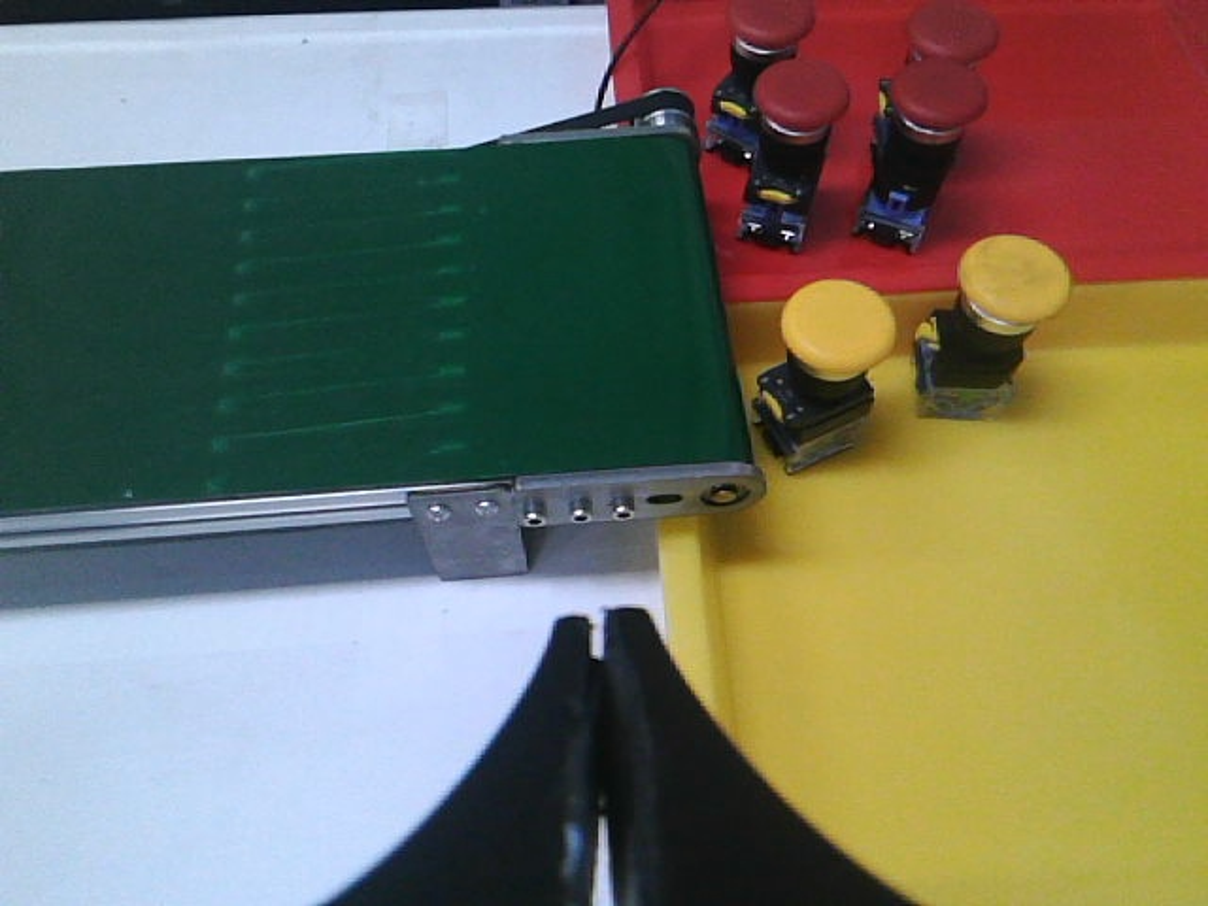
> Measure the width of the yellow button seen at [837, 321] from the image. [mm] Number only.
37
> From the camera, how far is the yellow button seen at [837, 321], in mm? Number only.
310
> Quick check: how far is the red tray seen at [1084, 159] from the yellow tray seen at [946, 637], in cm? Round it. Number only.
26
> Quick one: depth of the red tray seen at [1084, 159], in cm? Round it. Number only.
46
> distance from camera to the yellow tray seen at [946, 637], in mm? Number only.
333
